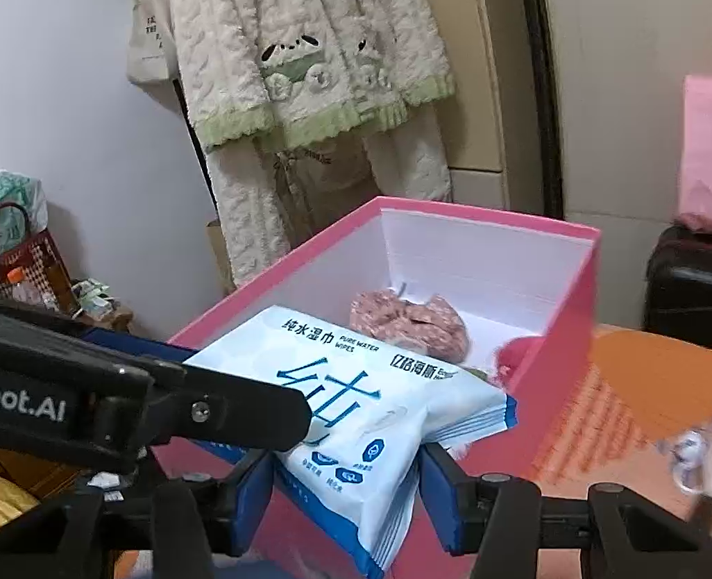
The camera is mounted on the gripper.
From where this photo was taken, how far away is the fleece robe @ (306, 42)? 83.0 cm
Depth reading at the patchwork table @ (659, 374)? 36.2 cm
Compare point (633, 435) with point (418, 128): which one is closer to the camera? point (633, 435)
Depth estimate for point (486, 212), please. 40.8 cm
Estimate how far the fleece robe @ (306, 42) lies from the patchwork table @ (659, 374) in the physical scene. 75.8 cm
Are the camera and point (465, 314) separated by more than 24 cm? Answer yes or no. yes
